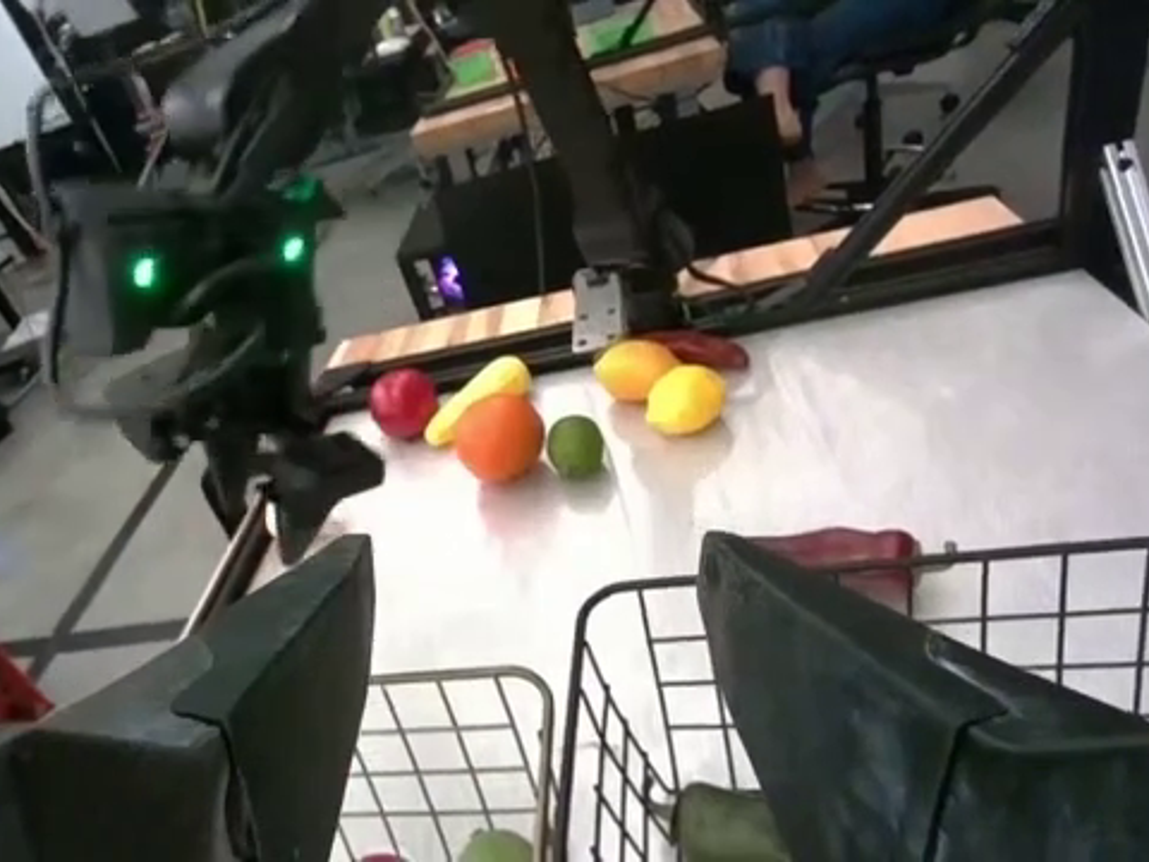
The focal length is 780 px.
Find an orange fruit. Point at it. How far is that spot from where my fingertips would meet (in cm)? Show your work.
Where the fingertips would meet: at (536, 574), depth ~ 11.0 cm
Orange fruit: at (496, 444), depth ~ 62.9 cm
Forward = object depth - fingertip depth = 62.9 - 11.0 = 51.9 cm
Right of the fingertips ~ 1.5 cm
Down from the fingertips ~ -1.5 cm
Distance = sqrt(forward**2 + right**2 + down**2) = sqrt(51.9**2 + 1.5**2 + (-1.5)**2) = 51.9 cm
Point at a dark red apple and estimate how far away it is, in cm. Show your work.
Location: (400, 403)
Opposite edges: (403, 369), (403, 439)
Apparent span = 439 - 369 = 70 px
Real span ~ 6.7 cm
Distance from the camera = focal length * real span / apparent span = 780 * 6.7 / 70 = 74.7 cm
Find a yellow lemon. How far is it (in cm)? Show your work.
Location: (635, 362)
Opposite edges: (609, 391), (656, 344)
Apparent span = sqrt((656 - 609)**2 + (391 - 344)**2) = 66 px
Real span ~ 5.8 cm
Distance from the camera = focal length * real span / apparent span = 780 * 5.8 / 66 = 68.5 cm
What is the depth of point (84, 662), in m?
2.05
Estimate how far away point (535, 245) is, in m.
1.97
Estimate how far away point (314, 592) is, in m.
0.08
